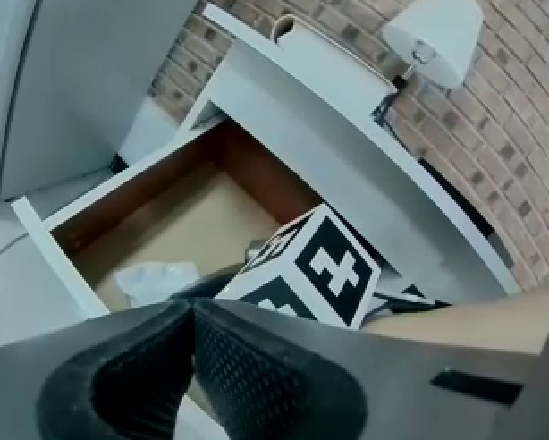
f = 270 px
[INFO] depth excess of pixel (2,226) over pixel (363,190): 23 centimeters
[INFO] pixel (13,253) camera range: 52 centimeters
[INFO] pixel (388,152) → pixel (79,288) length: 25 centimeters
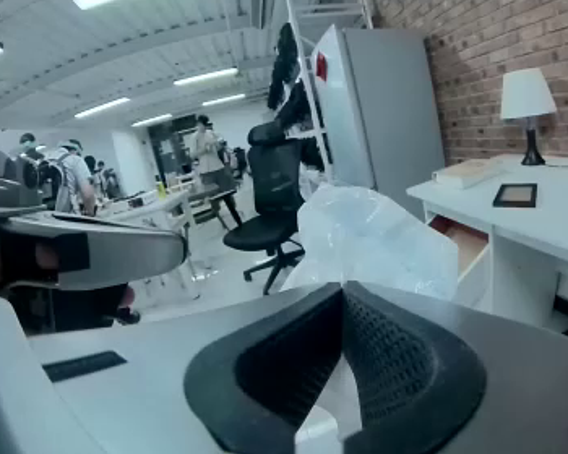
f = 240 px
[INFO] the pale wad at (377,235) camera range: 12 centimeters
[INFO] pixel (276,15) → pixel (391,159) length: 251 centimeters
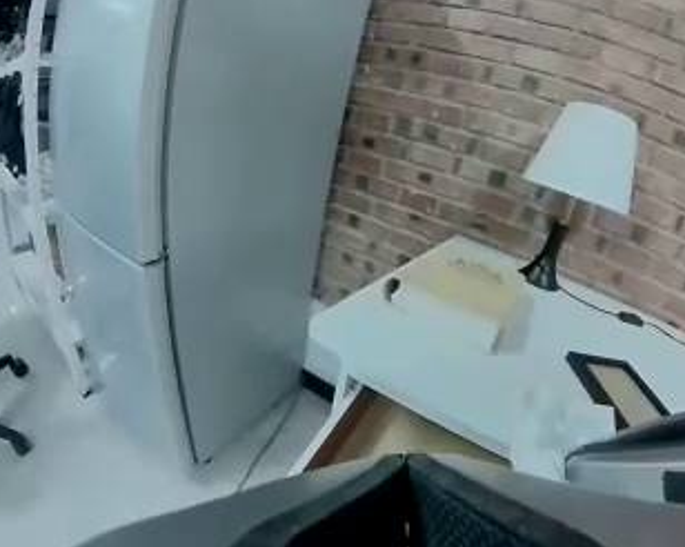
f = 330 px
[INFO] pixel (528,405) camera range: 17 centimeters
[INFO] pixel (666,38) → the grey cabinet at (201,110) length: 95 centimeters
